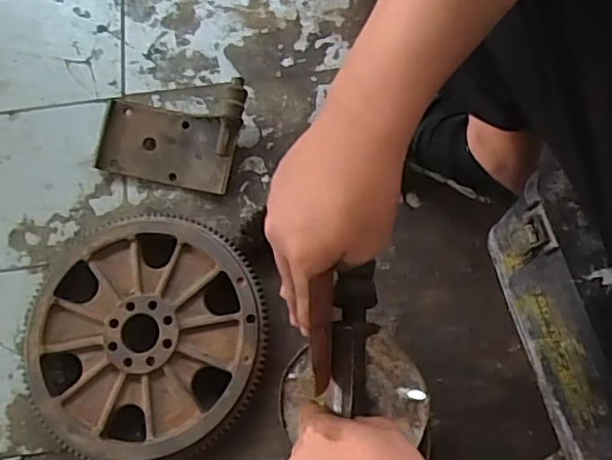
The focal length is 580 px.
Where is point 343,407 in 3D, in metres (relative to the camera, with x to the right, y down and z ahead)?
(0.027, 0.129, 0.424)

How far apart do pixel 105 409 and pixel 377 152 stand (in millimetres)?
530

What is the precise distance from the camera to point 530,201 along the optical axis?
58.9 cm

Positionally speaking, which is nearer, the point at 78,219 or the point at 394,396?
the point at 394,396

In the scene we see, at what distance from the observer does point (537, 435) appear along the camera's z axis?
2.352ft

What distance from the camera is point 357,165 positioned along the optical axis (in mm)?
345

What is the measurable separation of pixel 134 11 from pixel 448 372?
2.294ft

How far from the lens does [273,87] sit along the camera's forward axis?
860mm

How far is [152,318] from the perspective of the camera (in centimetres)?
73.3

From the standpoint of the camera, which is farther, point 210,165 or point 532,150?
point 210,165

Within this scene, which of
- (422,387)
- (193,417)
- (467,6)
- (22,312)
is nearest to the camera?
(467,6)

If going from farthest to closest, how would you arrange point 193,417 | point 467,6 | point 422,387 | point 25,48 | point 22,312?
point 25,48, point 22,312, point 193,417, point 422,387, point 467,6

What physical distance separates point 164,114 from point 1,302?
33.5 centimetres

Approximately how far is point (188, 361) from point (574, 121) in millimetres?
508

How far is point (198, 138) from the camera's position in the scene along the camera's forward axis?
81.4 centimetres

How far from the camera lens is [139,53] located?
0.878 meters

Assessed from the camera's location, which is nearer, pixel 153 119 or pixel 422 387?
pixel 422 387

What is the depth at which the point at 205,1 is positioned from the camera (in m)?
0.901

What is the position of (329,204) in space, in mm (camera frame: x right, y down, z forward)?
(14, -15, 351)

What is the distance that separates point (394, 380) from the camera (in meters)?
0.613

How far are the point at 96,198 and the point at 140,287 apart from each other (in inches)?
6.44

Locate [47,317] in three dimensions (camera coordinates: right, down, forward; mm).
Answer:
(-327, 111, 738)

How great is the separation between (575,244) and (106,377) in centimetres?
55.6
